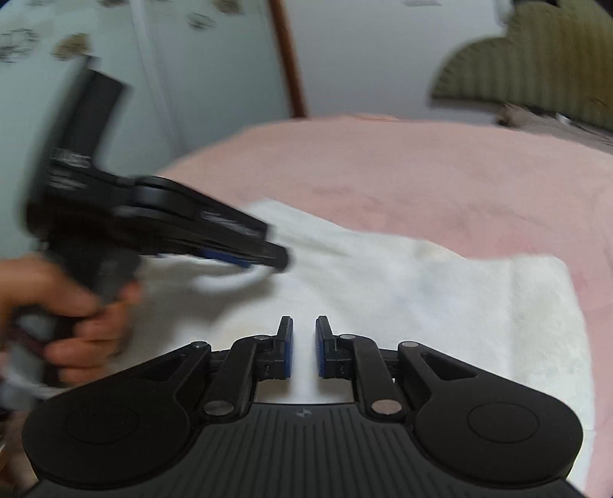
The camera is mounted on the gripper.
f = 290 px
What depth does the camera see the point at (222, 215) at?
Approximately 13.9 cm.
Where along the depth axis is the point at (308, 23), counting from the camera?
About 110.8 cm from the camera.
What is the distance between the camera and the point at (365, 452)?
Around 4.3 cm.
How far do you reckon the point at (205, 123) is from the point at (365, 452)?
That's roughly 122.9 cm.
Please tell me the depth of the point at (237, 32) as seen from the camera.
The depth is 99.6 cm.
whats closer to the camera the point at (205, 123) or the point at (102, 274)
It looks like the point at (102, 274) is nearer.
Give me the depth of the point at (386, 63).
107.9 cm or so.
